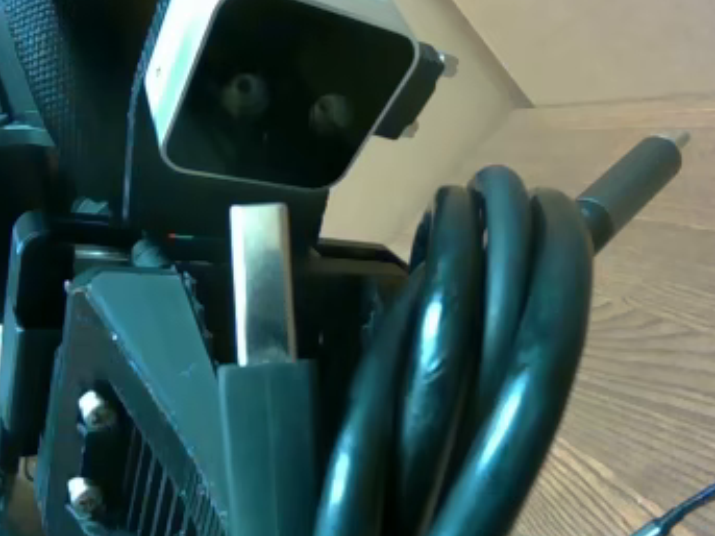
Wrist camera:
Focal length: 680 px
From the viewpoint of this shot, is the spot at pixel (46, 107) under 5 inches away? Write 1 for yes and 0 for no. 0
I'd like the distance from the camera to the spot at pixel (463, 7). I'd estimate 37.9 inches.
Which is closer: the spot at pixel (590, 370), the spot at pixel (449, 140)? The spot at pixel (590, 370) is in front.
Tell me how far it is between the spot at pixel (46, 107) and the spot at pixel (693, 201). Best guess: 22.1 inches.
